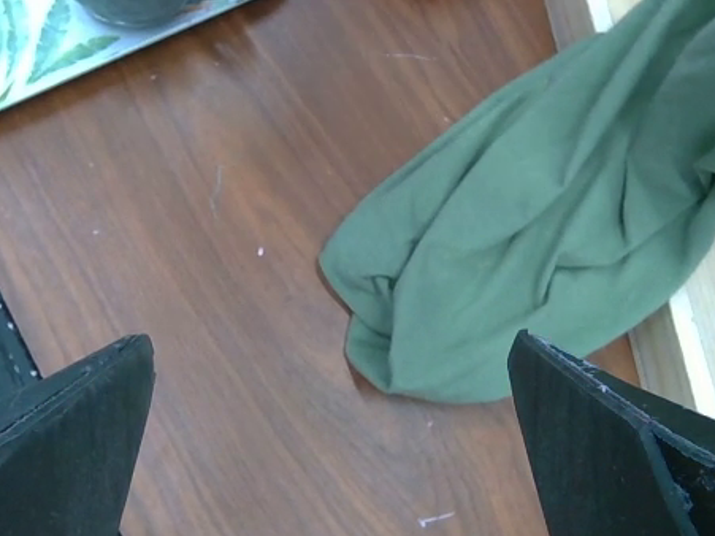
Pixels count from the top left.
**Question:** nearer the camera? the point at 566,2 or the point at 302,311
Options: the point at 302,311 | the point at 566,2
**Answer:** the point at 302,311

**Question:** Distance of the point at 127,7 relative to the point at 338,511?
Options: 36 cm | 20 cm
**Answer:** 36 cm

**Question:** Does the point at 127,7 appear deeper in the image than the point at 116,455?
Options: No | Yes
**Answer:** Yes

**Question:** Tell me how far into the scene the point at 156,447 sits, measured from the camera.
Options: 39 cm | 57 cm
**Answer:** 39 cm

